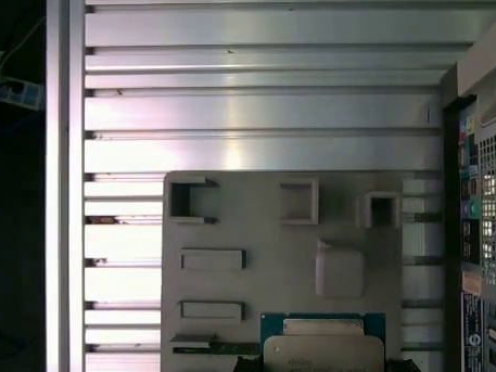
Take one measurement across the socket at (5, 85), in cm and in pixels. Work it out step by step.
Physical size: about 7.3 cm
Edges: (1, 101), (8, 76)
Apparent size = sqrt((8 - 1)^2 + (101 - 76)^2) = 26 px
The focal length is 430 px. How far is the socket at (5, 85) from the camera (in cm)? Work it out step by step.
Distance = focal length * physical size / apparent size = 430 * 7.3 / 26 = 120.7 cm
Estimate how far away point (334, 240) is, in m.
0.390
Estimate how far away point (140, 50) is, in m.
0.400
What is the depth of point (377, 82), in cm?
39.7
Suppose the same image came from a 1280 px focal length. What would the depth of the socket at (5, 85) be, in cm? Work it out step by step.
Distance = focal length * physical size / apparent size = 1280 * 7.3 / 26 = 359.4 cm
